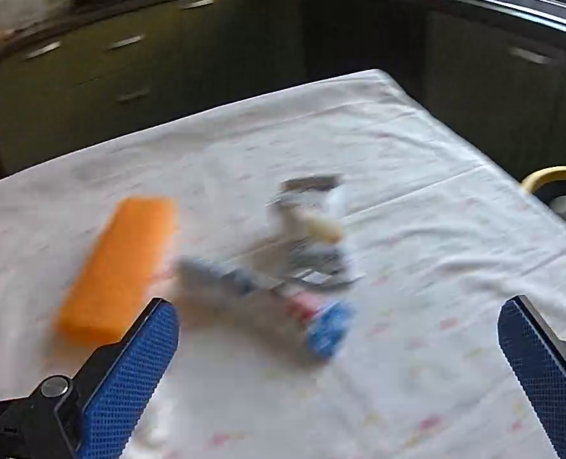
Q1. In the actual world, the white-clothed desk at (402, 415) is how far from the spot at pixel (26, 199)? Answer in inches. Just the number.
A1. 16.9

Q2. Camera distance of the spot at pixel (26, 199)? Answer in inches. Just the number.
A2. 15.2

Q3. i need the depth for the spot at pixel (182, 205)
Answer in inches. Just the number.
A3. 14.6

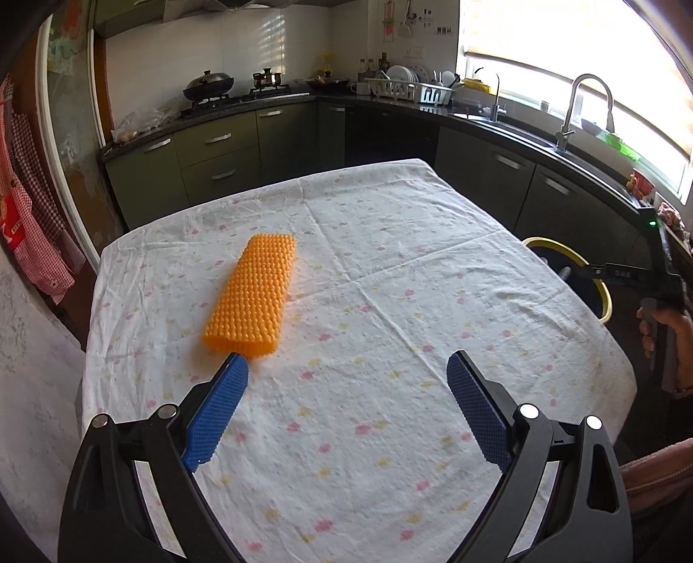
Q4. In the actual world, the wok at (208, 82) is how far from the spot at pixel (426, 253)? Answer in inches. Just the number.
A4. 60.2

Q5. Camera distance of the spot at pixel (172, 244)? Answer in inches. Just the number.
A5. 12.2

Q6. i need the depth for the orange foam sleeve at (254, 295)
Answer in inches. Just the number.
A6. 8.6

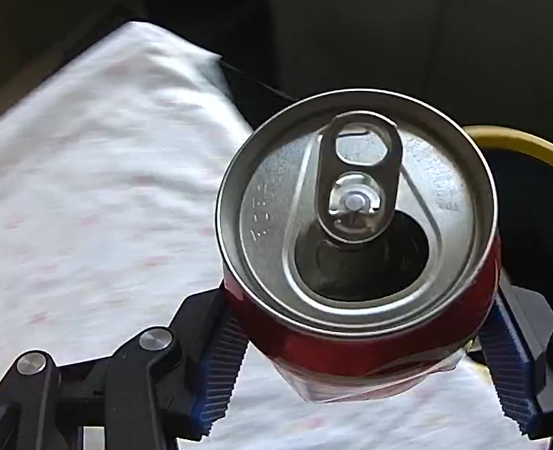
Q7. In the actual world, the spot at pixel (256, 367) is how far from the cloth at (26, 247)? Answer in inches. Just the number.
A7. 7.9

Q8. Camera distance of the cloth at (26, 247)? Answer in inches. Just the number.
A8. 12.1

Q9. i need the depth for the spot at pixel (80, 117)
Answer in inches. Just the number.
A9. 13.7

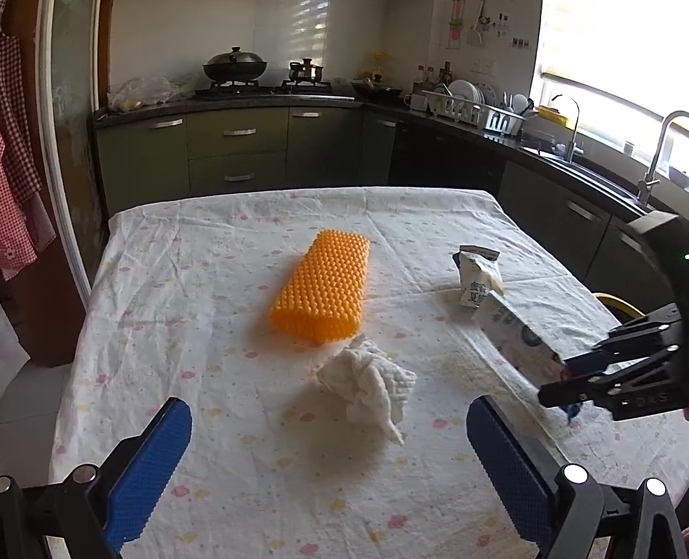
Q10. In the actual world, the worktop at (229, 542) is how far from the crumpled tissue at (365, 387)? Answer in inches. Just the number.
A10. 4.5

Q11. Camera distance of the crumpled tissue at (365, 387)? Answer in inches. Just the number.
A11. 7.2

Q12. i need the depth for the worktop at (229, 542)
Answer in inches. Just the number.
A12. 4.9

